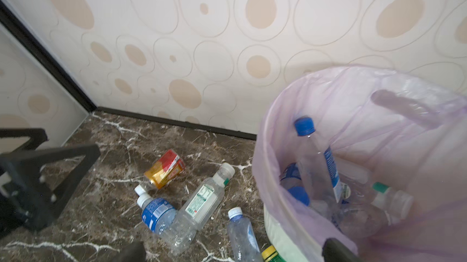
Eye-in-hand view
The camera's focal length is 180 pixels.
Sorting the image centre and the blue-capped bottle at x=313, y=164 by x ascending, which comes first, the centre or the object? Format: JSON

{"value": "the centre"}

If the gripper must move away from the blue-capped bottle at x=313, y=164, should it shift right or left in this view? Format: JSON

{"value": "left"}

